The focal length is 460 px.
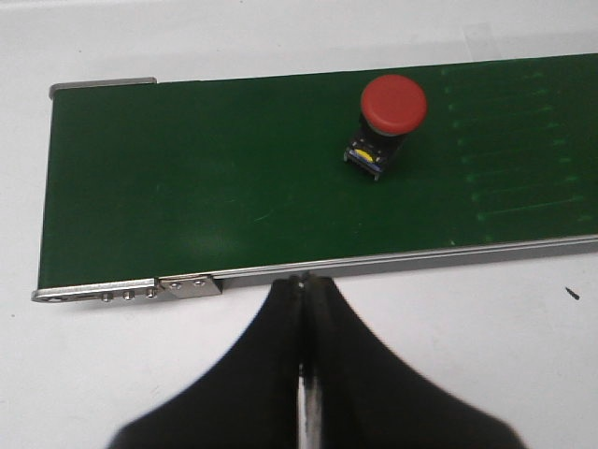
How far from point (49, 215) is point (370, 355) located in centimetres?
29.6

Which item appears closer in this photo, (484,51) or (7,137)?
(7,137)

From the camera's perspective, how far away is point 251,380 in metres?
0.07

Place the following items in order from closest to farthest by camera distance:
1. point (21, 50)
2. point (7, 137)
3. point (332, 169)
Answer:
point (332, 169)
point (7, 137)
point (21, 50)

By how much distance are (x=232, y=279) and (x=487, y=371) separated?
0.21 meters

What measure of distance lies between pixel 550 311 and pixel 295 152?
0.24 m

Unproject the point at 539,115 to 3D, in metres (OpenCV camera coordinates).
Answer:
(0.182, -0.067, 0.352)

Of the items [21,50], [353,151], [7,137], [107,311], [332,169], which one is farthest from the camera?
[21,50]

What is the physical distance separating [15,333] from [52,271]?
0.307 feet

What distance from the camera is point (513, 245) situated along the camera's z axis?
319mm

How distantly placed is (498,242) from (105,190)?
27.4cm

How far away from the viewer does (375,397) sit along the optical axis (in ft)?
0.22

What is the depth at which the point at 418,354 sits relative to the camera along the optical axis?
0.36m

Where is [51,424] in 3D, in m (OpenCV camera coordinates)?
(-0.178, 0.158, 0.330)

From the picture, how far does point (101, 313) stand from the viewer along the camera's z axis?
14.11 inches

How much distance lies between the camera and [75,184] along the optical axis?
32.1cm

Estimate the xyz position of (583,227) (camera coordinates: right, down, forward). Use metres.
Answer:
(0.198, 0.017, 0.322)

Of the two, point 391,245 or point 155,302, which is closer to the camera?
point 391,245

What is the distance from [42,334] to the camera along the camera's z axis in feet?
1.15

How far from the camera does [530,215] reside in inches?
12.75

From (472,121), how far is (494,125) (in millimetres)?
17

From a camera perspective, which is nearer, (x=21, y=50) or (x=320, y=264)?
(x=320, y=264)

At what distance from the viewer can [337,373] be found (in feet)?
0.25
